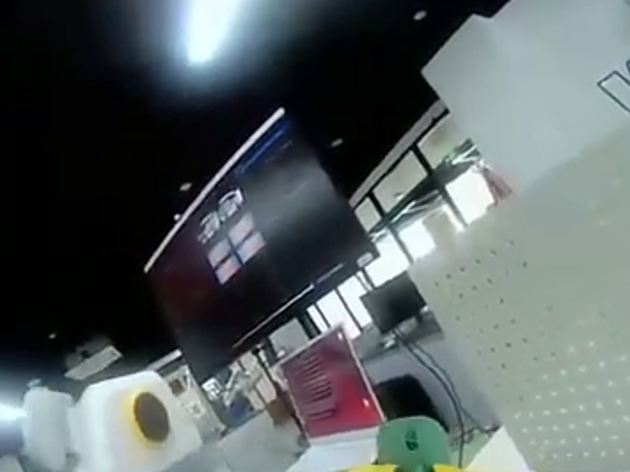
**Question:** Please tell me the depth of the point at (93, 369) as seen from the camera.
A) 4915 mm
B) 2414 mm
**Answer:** A) 4915 mm

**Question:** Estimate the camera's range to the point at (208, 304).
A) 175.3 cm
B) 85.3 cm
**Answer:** B) 85.3 cm

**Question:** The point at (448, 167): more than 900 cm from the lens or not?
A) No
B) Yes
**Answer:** A) No

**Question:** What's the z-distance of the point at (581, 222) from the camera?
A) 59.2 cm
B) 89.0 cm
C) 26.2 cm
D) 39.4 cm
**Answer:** C) 26.2 cm

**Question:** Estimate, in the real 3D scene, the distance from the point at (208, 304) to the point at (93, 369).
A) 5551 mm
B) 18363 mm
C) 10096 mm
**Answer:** A) 5551 mm

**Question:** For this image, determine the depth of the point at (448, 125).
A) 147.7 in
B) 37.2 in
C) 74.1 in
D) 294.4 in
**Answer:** A) 147.7 in

